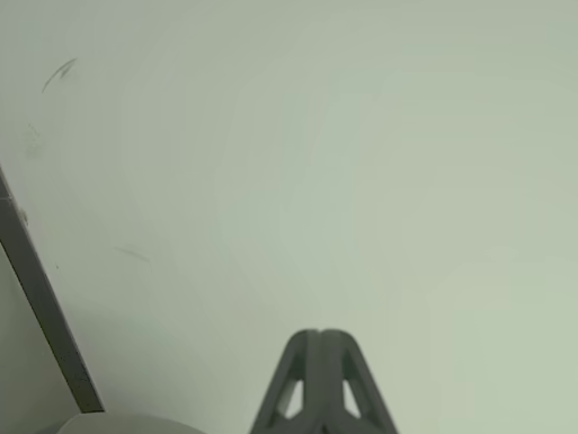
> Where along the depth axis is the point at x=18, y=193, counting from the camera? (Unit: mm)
816 mm
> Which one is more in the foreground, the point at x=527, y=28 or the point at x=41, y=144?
The point at x=527, y=28
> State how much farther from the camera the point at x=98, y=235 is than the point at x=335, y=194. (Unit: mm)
125 mm
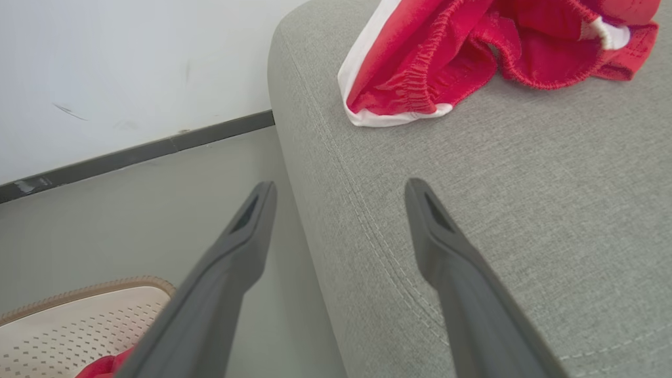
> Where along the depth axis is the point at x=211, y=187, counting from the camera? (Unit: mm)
763 mm
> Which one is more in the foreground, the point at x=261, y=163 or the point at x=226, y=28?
The point at x=226, y=28
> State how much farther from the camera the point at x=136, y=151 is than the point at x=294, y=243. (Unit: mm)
167 mm
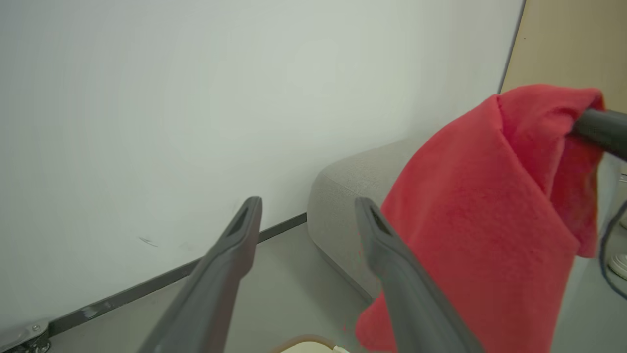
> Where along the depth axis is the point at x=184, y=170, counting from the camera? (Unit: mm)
689 mm
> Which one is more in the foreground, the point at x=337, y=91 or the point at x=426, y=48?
The point at x=337, y=91
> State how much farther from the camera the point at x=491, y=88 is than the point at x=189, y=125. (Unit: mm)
969 mm
